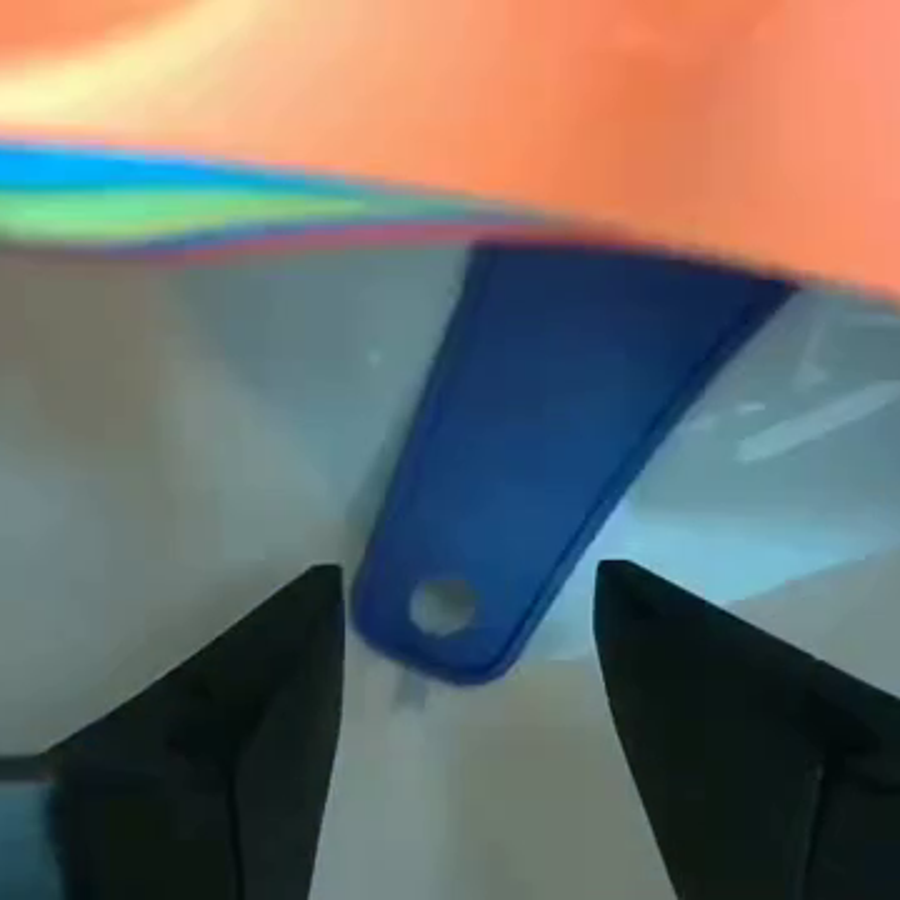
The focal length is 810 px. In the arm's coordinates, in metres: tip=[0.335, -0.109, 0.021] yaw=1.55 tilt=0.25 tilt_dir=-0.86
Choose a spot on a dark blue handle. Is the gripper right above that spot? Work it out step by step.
Dark blue handle: pixel (548, 428)
Where the gripper would land: (483, 506)
Error right in the picture ~ 0.010 m
Error up in the picture ~ 0.015 m
Picture right, in the arm's axes = (cos(yaw), sin(yaw)) = (cos(1.55), sin(1.55)) = (0.021, 1.000)
Picture up, in the arm's axes = (-sin(yaw), cos(yaw)) = (-1.000, 0.021)
Move = error right * picture right + error up * picture up = 0.010 * (0.021, 1.000) + 0.015 * (-1.000, 0.021) = (-0.015, 0.010) m
Goal = tip + move = (0.335, -0.109) + (-0.015, 0.010) = (0.320, -0.099) m
Length of the move = sqrt((-0.015)**2 + 0.010**2) = 0.018 m
Lined up (within 0.02 m)? 0.018 < 0.02, so yes
